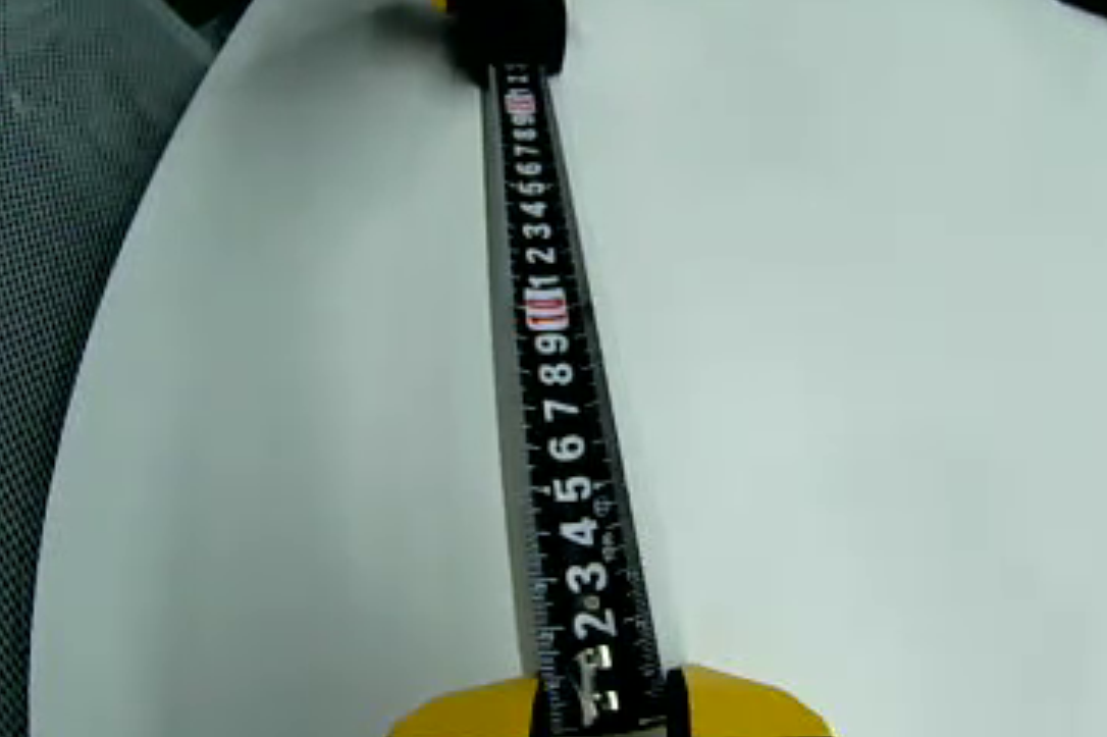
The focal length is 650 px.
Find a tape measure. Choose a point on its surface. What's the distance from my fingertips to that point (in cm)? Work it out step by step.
Where the fingertips would meet: pixel (627, 652), depth ≈ 12.5 cm
Tape measure: pixel (597, 665), depth ≈ 11.7 cm
Ahead = object depth - fingertip depth = 11.7 - 12.5 = -0.8 cm
Right of the fingertips ≈ -0.6 cm
Down from the fingertips ≈ -0.1 cm
Straight-line distance = √(ahead² + right² + down²) = √((-0.8)² + (-0.6)² + (-0.1)²) = 1.0 cm
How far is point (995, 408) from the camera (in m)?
0.154
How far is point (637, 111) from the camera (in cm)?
22.1
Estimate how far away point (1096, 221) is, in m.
0.192
